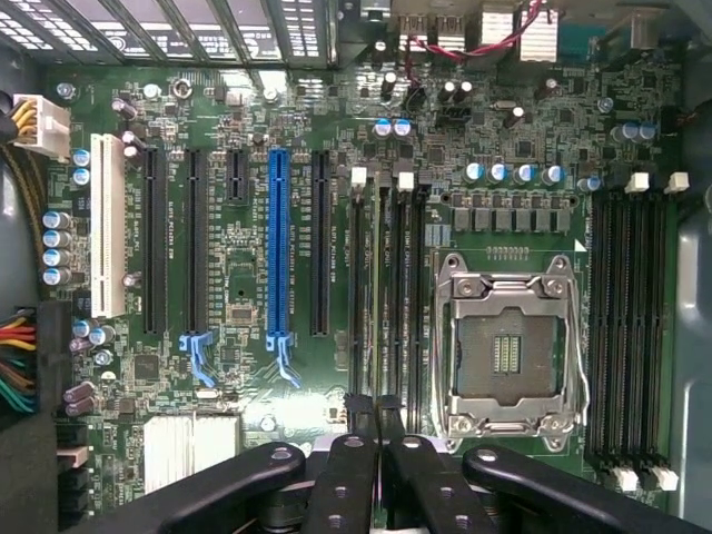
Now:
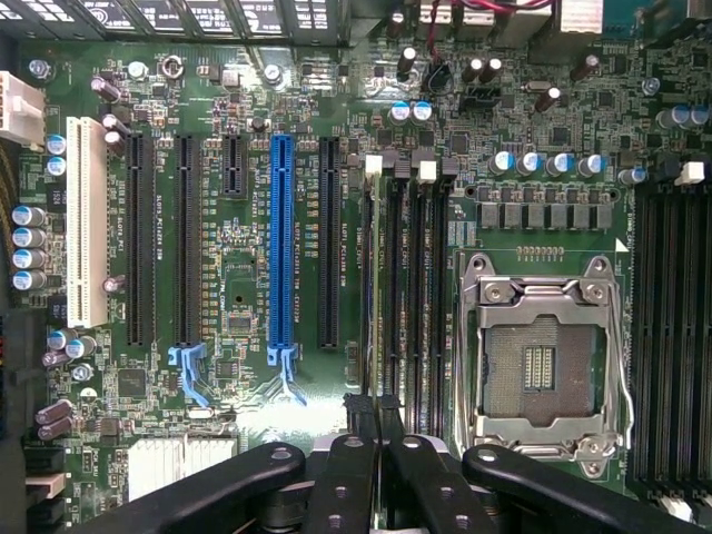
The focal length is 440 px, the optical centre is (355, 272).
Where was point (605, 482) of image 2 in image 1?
[566, 456]
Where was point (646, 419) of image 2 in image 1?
[601, 400]
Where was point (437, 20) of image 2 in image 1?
[414, 49]
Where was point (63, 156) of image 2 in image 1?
[88, 168]
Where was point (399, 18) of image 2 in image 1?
[382, 46]
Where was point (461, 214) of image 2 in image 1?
[437, 218]
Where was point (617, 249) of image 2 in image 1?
[576, 249]
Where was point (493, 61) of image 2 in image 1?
[464, 84]
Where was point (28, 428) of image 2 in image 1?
[57, 406]
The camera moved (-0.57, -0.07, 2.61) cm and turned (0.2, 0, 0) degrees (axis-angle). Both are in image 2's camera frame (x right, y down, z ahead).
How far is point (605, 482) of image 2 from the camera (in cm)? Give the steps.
In image 1: (566, 456)
Lens distortion: small
With the camera's turn undone = (566, 456) rotated by (-0.2, 0, 0) degrees = (566, 458)
Shift in x = 566 − 605 = -39 px
Pixels from centre = 566 − 355 = 211 px
Depth = (focal length × move right − pixels from centre × move ahead) / shift = (440 × (-0.57) − 211 × 2.61) / (-39) = (-250.8 − 550.71) / (-39) = -801.51 / (-39) = 20.6 cm
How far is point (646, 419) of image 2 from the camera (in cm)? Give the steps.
In image 1: (601, 400)
Lens distortion: small
With the camera's turn undone = (601, 400) rotated by (-0.2, 0, 0) degrees = (601, 402)
Shift in x = 601 − 646 = -45 px
Pixels from centre = 601 − 355 = 246 px
Depth = (focal length × move right − pixels from centre × move ahead) / shift = (440 × (-0.57) − 246 × 2.61) / (-45) = (-250.8 − 642.06) / (-45) = -892.86 / (-45) = 19.8 cm
